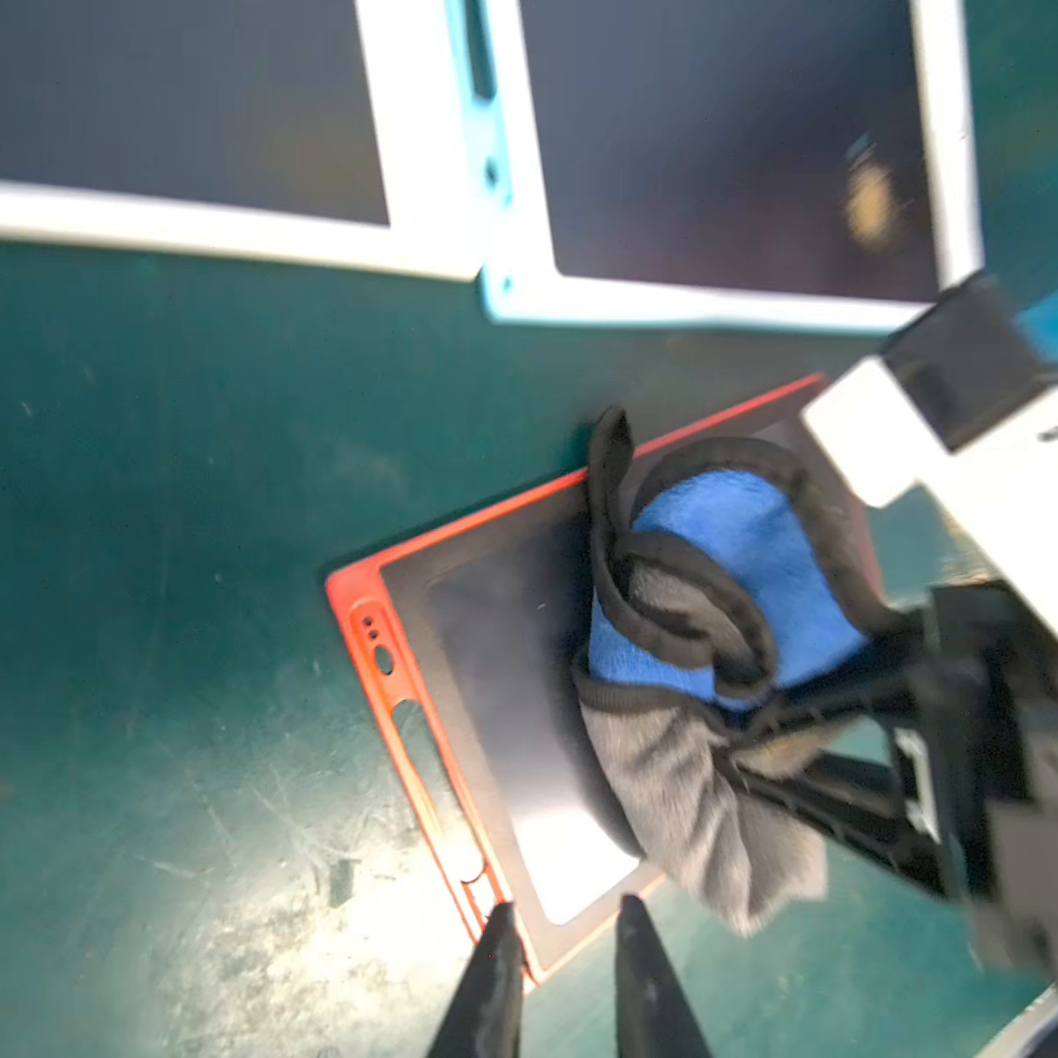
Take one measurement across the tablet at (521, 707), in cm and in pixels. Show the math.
Actual span: about 14.1 cm
Edges: (451, 524), (606, 928)
Apparent span = sqrt((606 - 451)^2 + (928 - 524)^2) = 433 px
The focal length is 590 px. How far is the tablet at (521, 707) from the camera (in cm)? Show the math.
Distance from the camera = focal length * actual span / apparent span = 590 * 14.1 / 433 = 19.2 cm
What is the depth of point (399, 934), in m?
0.176
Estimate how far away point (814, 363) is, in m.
0.254
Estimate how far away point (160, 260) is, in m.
0.149
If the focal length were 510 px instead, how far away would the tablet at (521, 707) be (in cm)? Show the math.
Distance from the camera = focal length * actual span / apparent span = 510 * 14.1 / 433 = 16.6 cm
